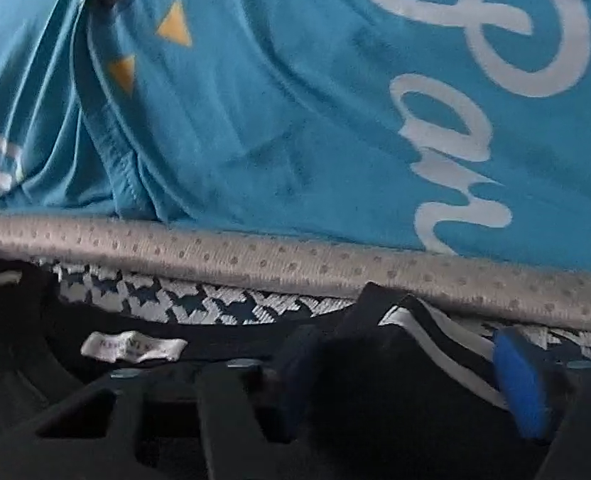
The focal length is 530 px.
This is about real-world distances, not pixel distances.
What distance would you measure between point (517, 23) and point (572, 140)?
0.047 metres

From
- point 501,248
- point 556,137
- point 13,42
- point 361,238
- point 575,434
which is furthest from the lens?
point 13,42

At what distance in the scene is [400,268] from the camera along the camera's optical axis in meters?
0.195

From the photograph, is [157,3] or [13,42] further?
[13,42]

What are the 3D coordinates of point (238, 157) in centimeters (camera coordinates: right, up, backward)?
(-2.5, 3.4, -22.2)

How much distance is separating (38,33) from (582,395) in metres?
0.296

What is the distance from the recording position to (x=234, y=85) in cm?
21.3

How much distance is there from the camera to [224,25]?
20.8 cm

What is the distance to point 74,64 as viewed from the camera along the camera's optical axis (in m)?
0.236

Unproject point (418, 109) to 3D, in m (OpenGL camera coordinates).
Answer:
(0.044, 0.048, -0.186)

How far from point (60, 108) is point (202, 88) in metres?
0.095

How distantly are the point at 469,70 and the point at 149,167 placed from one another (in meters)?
0.147

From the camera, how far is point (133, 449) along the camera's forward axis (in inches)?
2.76

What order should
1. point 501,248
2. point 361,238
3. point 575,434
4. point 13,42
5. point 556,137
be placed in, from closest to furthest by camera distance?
point 575,434 → point 556,137 → point 501,248 → point 361,238 → point 13,42

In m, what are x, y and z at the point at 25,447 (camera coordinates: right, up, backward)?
(-0.042, -0.030, -0.067)

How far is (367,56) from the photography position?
0.187 metres

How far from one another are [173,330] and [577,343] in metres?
0.141

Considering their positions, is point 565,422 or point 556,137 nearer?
point 565,422

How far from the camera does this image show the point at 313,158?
21.0 cm

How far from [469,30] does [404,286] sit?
0.095 m

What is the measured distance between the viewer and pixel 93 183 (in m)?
0.262

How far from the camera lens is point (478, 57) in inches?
6.73
